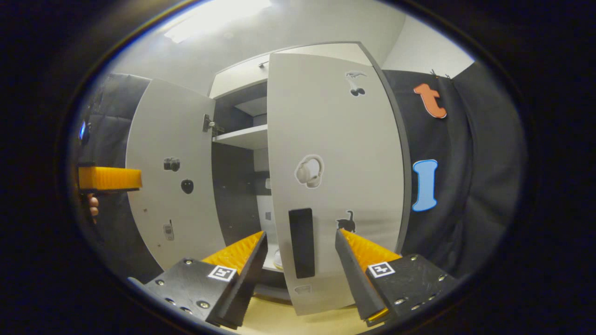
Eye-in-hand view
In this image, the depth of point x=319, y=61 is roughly 23.0cm.
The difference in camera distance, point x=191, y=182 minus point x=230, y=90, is -7.0cm.
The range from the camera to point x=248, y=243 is 11.7cm.
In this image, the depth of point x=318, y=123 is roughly 22.9cm.
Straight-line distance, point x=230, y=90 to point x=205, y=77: 17.7cm.
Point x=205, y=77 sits 37.3cm from the camera.
